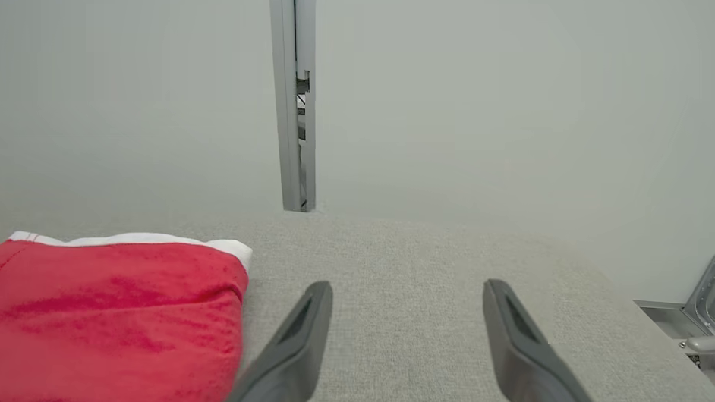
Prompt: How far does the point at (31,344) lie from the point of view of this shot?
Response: 18.9 centimetres

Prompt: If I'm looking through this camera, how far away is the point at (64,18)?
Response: 54.8 centimetres

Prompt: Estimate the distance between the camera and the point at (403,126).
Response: 58.4 centimetres

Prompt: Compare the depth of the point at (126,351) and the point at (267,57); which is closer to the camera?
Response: the point at (126,351)

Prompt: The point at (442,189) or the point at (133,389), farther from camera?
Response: the point at (442,189)

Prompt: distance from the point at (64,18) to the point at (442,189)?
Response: 58.6 centimetres

